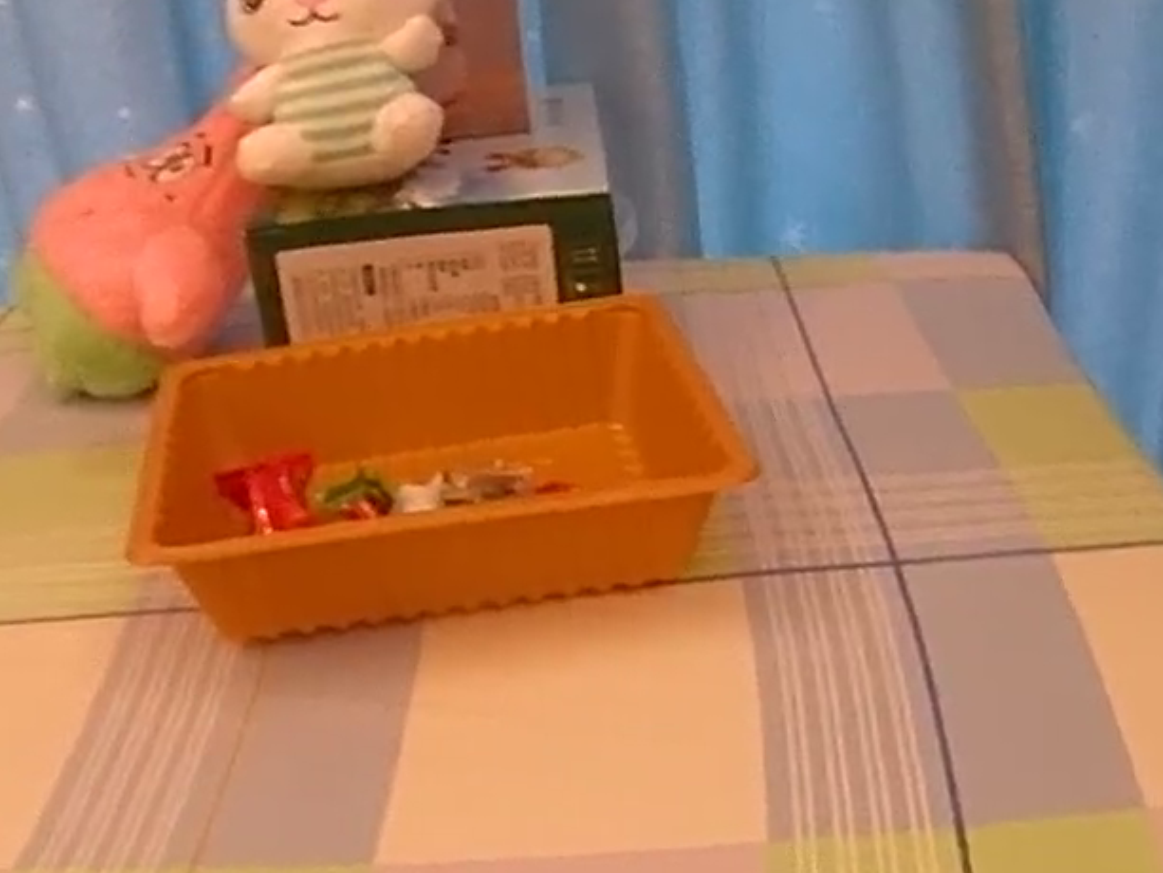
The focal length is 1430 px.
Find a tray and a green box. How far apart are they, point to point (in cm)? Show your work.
Tray: at (598, 393), depth: about 77.8 cm
Green box: at (503, 222), depth: about 75.4 cm
Offset across the image: about 10.6 cm
Depth offset = 77.8 - 75.4 = 2.4 cm
Distance = sqrt(offset across the image^2 + depth offset^2) = sqrt(10.6^2 + 2.4^2) = 10.9 cm
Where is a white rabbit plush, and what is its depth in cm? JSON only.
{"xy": [334, 8], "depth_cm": 73.3}
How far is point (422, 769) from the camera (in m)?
0.577
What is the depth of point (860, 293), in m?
0.908
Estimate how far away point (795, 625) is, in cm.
62.3
